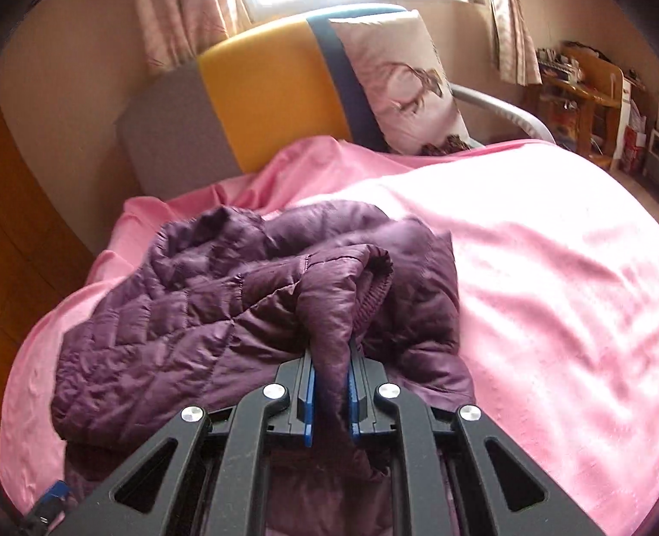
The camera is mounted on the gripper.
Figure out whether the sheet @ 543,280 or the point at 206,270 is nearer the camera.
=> the sheet @ 543,280
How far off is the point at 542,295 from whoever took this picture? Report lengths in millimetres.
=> 168 mm
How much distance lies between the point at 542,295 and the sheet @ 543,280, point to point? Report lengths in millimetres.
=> 15 mm
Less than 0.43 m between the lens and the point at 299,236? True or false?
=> true
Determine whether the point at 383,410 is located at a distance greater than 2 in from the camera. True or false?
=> true
